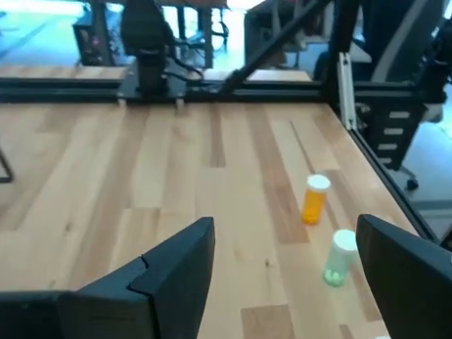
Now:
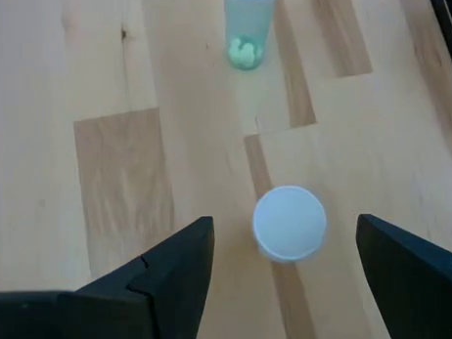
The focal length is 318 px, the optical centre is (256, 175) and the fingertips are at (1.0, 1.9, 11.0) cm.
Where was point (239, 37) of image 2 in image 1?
[330, 269]
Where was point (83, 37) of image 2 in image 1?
[246, 264]
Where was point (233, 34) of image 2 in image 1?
[327, 267]
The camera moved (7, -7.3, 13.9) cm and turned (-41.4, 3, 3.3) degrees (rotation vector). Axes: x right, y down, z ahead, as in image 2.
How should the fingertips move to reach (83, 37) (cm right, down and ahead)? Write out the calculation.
In image 1: (246, 264)
Lens distortion: small
With the camera's turn undone = (246, 264) rotated by (41.4, -3, -3.3) degrees = (226, 23)
Parallax in x = 226 - 83 = 143 px
Pixels from centre = 226 - 256 = -30 px
Depth = (focal length · move right - pixels from centre · move ahead) / parallax = (318 · 7 - (-30) · 13.9) / 143 = (2226 - (-417)) / 143 = 2643 / 143 = 18.5 cm
Right of the camera ≈ -10.2 cm
Down from the camera ≈ -8.1 cm
From the fingertips = (right, down, depth) - fingertips = (-10.2, -8.1, 18.5) - (1.0, 1.9, 11.0) = (-11.2, -10.0, 7.5) cm
Would the fingertips close on that exact spot? no
